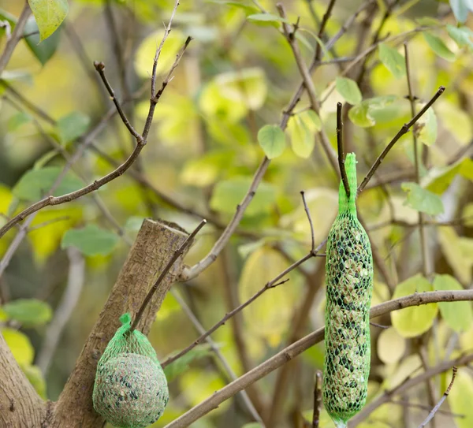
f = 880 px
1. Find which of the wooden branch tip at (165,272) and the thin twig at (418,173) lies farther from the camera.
thin twig
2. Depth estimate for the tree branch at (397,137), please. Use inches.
28.2
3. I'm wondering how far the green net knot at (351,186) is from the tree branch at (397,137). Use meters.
0.055
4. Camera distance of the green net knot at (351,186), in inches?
28.8
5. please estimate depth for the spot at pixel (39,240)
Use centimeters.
137.2
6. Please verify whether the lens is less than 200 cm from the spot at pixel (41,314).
yes
